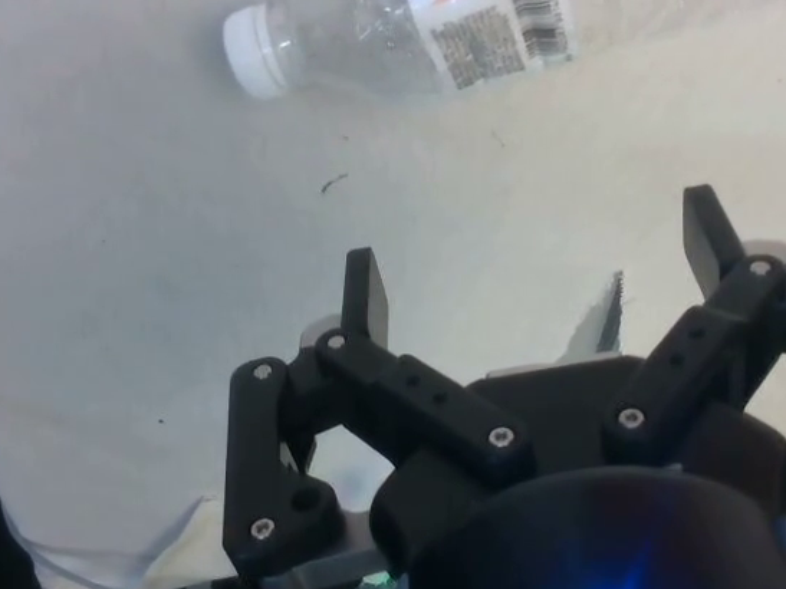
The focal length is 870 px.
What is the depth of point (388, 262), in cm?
44.1
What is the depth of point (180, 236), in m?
0.42
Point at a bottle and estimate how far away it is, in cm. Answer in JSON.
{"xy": [387, 48], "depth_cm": 29.3}
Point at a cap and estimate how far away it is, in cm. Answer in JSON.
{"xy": [246, 40], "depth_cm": 31.0}
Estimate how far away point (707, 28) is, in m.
0.35
